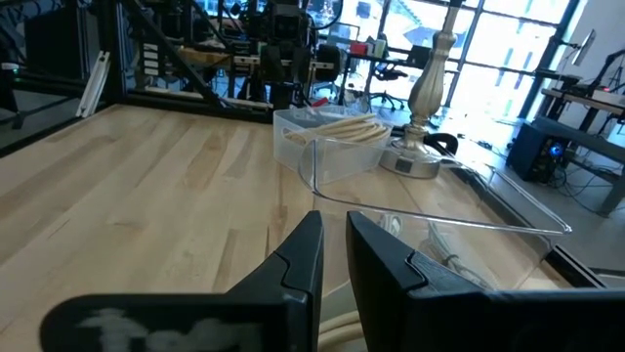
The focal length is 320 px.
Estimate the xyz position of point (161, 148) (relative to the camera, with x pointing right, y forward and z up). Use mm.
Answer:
(-246, 525, 44)

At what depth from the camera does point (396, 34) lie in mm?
4058

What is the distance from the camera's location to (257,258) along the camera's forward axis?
0.33 metres

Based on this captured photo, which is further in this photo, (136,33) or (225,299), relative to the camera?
(136,33)

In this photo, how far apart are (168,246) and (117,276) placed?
0.05 meters

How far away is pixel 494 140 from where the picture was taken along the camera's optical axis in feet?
12.73

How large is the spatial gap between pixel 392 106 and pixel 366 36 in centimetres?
103.7

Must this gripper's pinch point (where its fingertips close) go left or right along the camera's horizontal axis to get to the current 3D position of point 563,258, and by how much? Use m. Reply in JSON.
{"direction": "right", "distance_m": 0.304}

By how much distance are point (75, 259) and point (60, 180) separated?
0.530 ft

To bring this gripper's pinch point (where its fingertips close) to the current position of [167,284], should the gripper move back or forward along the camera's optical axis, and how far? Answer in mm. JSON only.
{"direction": "forward", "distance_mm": 169}

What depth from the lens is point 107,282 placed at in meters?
0.27

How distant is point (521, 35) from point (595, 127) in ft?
4.80

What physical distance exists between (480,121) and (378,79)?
1.50 meters

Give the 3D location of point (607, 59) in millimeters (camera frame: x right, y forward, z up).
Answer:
(3011, 3201, 1167)

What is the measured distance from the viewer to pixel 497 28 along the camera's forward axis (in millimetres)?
4008

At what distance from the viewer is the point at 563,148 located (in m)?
3.04

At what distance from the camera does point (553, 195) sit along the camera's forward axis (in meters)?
2.89

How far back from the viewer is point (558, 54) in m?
3.85

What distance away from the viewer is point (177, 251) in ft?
1.04

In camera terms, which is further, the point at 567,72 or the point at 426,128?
the point at 567,72

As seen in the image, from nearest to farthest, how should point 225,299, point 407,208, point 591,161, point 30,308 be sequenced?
point 225,299
point 30,308
point 407,208
point 591,161

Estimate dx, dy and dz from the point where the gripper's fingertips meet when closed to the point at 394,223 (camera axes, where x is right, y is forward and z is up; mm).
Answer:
(58, 154, -22)

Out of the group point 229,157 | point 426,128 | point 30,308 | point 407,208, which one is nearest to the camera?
point 30,308

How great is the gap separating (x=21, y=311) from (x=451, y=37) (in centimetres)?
62.9

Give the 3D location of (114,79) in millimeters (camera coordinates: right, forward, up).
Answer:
(-414, 669, 201)

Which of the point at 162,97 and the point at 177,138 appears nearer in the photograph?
the point at 177,138

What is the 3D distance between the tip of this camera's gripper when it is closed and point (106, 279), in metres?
0.26
